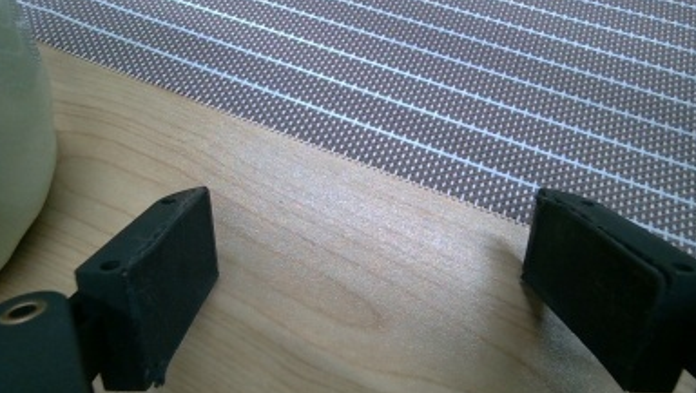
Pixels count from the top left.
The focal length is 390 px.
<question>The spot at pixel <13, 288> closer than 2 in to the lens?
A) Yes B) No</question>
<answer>B</answer>
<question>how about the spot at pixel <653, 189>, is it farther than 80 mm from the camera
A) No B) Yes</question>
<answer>B</answer>
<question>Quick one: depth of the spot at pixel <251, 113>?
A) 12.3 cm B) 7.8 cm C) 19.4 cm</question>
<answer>A</answer>
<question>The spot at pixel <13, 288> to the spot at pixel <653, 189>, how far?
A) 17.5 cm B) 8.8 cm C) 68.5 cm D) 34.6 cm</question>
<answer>A</answer>
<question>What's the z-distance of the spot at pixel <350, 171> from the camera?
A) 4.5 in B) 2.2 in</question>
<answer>A</answer>
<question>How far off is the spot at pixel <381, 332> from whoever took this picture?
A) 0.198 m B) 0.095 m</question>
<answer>B</answer>
